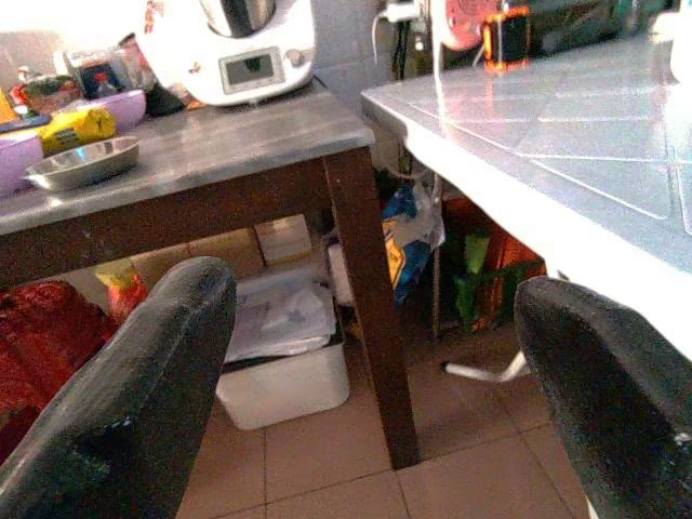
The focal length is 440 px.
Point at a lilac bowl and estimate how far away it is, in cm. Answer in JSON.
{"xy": [20, 151], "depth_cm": 58.7}
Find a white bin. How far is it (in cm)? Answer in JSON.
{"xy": [279, 389], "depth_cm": 98.8}
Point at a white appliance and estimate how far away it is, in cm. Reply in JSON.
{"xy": [227, 67], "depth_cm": 82.9}
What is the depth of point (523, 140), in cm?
38.8
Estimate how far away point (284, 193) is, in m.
0.553
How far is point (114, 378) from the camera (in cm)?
6.1
